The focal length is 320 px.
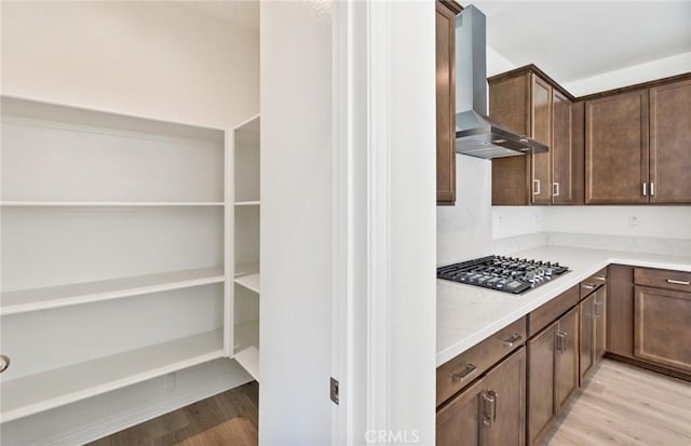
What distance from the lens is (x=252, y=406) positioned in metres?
2.14

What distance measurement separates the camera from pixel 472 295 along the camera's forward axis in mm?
1543

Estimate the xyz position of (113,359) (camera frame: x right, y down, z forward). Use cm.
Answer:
(-135, 79, 185)

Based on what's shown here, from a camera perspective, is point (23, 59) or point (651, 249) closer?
point (23, 59)

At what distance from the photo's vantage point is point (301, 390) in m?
1.02

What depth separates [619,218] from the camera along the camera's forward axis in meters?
3.12

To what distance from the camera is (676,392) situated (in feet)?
7.49

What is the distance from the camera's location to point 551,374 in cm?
167

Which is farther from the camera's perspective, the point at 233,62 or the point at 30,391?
the point at 233,62

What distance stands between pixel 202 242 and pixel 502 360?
195 cm

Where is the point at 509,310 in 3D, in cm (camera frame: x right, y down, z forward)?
(68, 36, 132)

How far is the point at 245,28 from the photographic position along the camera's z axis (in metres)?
2.42

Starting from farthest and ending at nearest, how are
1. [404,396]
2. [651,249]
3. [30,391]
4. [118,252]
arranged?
1. [651,249]
2. [118,252]
3. [30,391]
4. [404,396]

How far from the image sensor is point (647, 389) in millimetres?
2330

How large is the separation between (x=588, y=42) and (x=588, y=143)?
0.87 m

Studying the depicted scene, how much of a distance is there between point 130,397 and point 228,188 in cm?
141

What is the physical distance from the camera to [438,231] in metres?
2.12

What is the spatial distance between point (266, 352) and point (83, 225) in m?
1.38

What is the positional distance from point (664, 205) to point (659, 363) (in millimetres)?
1298

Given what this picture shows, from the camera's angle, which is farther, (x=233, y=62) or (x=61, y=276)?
(x=233, y=62)

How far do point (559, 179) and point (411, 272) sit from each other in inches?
111

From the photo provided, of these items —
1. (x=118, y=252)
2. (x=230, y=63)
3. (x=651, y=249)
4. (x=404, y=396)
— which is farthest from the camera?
(x=651, y=249)

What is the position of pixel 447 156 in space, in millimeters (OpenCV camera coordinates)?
(486, -319, 1517)
